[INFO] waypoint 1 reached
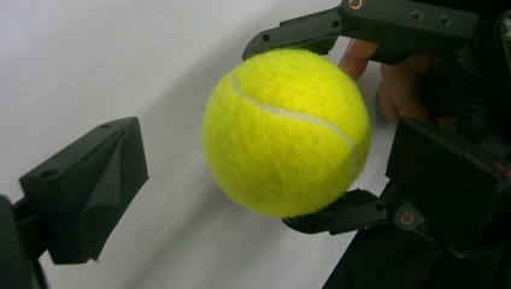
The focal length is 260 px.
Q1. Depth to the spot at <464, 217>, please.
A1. About 66 millimetres.

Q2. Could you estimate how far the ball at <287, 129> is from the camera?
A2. About 80 millimetres.

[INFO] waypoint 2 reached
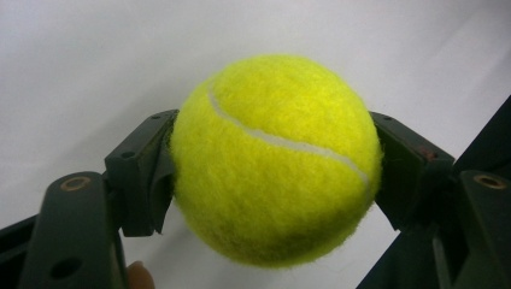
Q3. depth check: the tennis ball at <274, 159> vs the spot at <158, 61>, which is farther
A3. The spot at <158, 61>.

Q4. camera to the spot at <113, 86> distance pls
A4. About 131 millimetres.

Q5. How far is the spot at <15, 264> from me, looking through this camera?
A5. About 61 millimetres.

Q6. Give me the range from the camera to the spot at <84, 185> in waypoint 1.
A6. About 60 millimetres.

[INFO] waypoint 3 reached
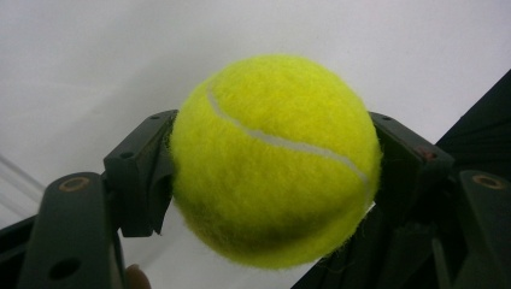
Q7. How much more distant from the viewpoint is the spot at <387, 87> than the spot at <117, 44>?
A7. About 47 millimetres.

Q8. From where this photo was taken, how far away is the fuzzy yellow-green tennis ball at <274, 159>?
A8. About 55 millimetres.

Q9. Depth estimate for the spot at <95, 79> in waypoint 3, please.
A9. About 135 millimetres.

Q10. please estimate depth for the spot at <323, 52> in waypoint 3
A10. About 166 millimetres.

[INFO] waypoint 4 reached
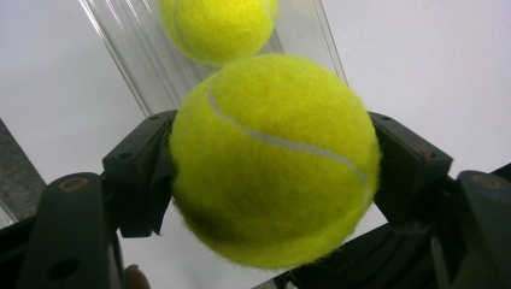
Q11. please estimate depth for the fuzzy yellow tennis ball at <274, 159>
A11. About 55 millimetres.

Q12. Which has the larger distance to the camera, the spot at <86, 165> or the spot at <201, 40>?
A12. The spot at <86, 165>.

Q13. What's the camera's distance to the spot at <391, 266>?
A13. About 326 millimetres.

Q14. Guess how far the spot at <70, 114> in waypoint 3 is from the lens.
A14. About 135 millimetres.

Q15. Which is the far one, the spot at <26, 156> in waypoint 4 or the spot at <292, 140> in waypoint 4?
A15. The spot at <26, 156> in waypoint 4.

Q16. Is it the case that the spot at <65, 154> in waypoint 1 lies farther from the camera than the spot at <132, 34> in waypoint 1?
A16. Nope.

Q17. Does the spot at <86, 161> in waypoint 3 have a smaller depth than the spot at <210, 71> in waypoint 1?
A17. Yep.

